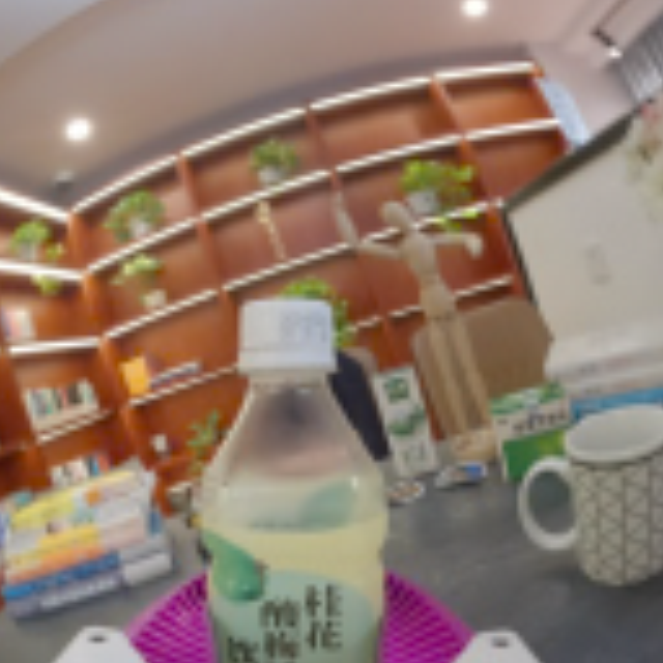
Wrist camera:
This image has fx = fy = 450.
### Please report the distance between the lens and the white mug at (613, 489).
0.21m

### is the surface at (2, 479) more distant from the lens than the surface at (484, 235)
no

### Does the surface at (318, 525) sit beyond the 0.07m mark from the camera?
yes

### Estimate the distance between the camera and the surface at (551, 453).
0.41m

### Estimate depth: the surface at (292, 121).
2.53m

